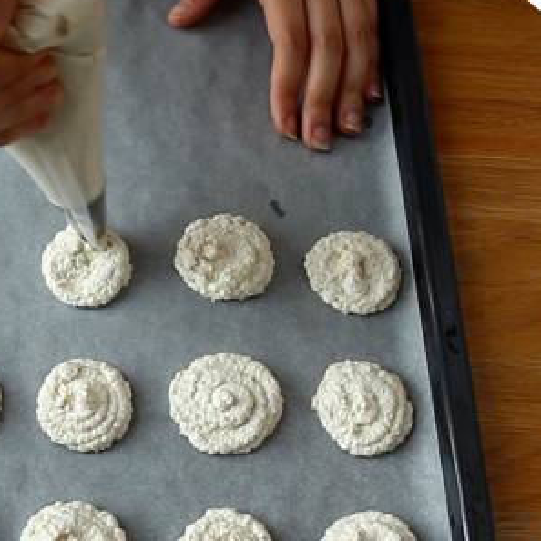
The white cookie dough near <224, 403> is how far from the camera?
Roughly 82.9 cm.
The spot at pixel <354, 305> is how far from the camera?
Roughly 85.7 cm.
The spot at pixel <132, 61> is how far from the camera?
Roughly 92.3 cm.
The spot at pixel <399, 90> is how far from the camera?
Roughly 89.3 cm.
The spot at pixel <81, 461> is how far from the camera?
Roughly 83.8 cm.
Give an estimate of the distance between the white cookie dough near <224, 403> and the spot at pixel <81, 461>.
Just about 7.5 cm.
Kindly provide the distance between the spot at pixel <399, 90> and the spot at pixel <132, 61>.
I get 14.2 cm.
